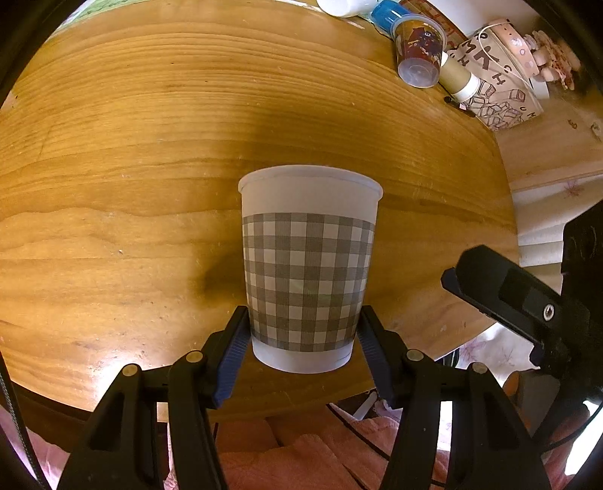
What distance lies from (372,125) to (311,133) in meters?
0.068

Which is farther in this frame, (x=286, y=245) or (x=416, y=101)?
(x=416, y=101)

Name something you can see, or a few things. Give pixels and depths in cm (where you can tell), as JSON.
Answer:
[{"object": "wooden table", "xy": [132, 181], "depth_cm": 11.1}, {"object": "printed clear cup", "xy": [418, 52]}, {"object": "grey checked band", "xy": [306, 272]}]

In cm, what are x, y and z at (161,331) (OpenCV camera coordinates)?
(-8.3, 4.7, 11.4)

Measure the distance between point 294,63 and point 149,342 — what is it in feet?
0.805

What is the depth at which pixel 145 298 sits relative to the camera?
11.2 centimetres

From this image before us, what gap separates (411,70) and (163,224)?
0.309 meters

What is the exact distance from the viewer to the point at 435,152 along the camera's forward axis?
22.1 cm

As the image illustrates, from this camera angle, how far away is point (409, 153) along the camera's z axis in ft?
0.658

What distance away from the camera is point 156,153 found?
117 millimetres

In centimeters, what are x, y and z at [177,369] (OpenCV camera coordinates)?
(-4.3, 4.1, 6.5)

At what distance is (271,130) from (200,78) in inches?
2.97

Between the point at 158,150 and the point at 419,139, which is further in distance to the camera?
the point at 419,139

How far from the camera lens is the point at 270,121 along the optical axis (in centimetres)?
14.7

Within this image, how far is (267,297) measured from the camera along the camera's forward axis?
0.092 meters

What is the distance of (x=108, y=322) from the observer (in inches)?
3.94

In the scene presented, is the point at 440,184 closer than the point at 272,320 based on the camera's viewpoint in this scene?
No

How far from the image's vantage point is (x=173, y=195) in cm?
12.2
